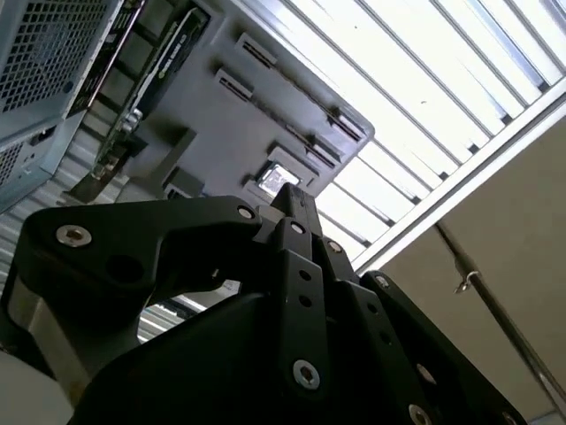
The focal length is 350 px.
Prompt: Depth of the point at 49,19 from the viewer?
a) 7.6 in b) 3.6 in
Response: a

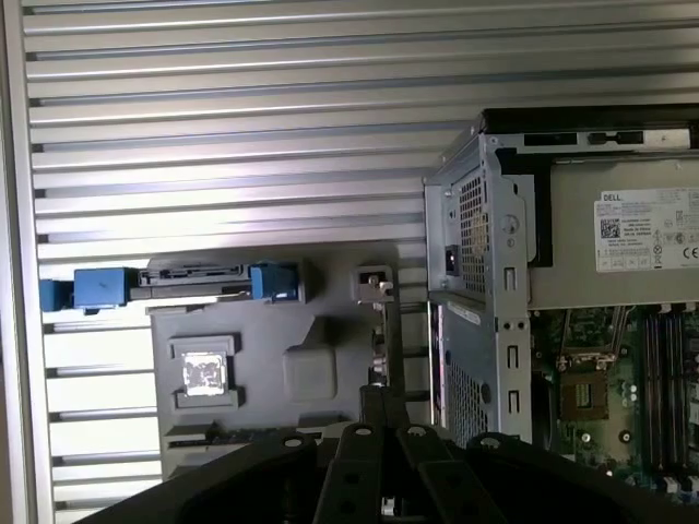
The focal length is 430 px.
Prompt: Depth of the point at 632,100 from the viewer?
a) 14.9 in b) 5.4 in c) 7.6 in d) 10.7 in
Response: a

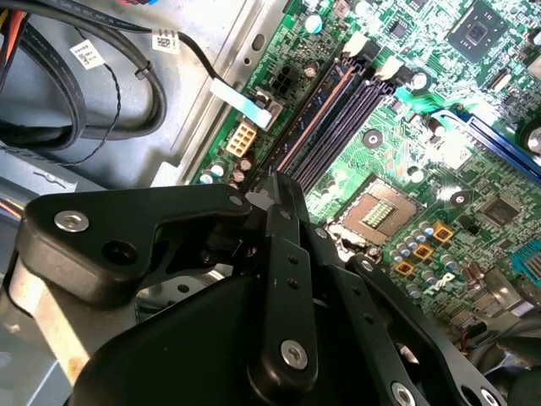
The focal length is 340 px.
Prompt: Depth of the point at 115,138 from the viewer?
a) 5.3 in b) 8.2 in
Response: b

